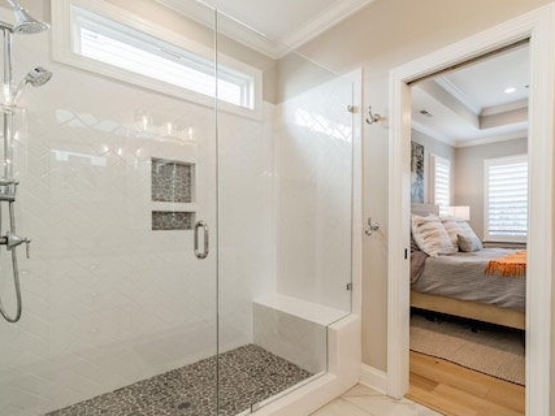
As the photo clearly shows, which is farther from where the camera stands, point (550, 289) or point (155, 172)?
point (155, 172)

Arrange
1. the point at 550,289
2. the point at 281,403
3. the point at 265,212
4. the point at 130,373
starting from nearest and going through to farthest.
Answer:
the point at 550,289 → the point at 281,403 → the point at 130,373 → the point at 265,212

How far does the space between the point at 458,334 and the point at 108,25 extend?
3698 millimetres

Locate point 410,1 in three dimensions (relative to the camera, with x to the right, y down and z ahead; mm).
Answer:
(822, -1245, 1759)

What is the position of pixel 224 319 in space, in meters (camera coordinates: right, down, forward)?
(-0.40, 0.91, 2.46)

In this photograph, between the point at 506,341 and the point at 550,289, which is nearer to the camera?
the point at 550,289

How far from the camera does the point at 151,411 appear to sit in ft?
5.80

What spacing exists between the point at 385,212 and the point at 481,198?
157 inches

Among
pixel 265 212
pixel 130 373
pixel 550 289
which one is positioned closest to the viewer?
pixel 550 289

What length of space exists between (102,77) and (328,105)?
147 centimetres

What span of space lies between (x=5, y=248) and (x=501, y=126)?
17.7ft

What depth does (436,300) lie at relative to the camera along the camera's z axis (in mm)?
2763

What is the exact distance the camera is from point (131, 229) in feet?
7.22

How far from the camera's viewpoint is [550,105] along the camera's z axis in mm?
1121

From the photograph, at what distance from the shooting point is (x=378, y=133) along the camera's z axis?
1904 mm

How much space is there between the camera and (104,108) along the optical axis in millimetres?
2112

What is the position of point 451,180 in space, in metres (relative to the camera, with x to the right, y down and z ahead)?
(3.20, -0.50, 4.94)

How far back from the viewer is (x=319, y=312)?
2194mm

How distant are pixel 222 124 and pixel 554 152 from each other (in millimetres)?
2166

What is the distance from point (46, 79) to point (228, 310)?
1.83 m

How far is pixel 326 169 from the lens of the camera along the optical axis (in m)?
2.34

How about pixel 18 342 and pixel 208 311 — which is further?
pixel 208 311

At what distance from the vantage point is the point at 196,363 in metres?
2.28
